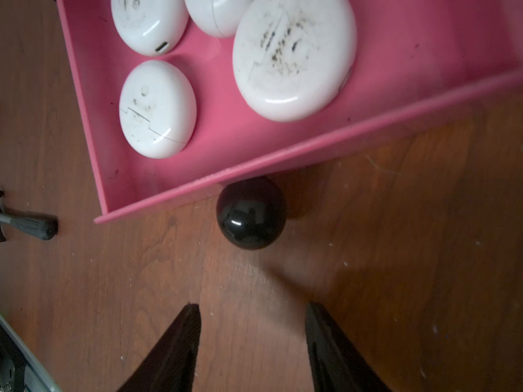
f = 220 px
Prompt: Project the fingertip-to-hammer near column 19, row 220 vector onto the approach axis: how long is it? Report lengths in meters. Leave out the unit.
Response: 0.136

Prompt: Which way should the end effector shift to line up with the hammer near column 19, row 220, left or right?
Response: left

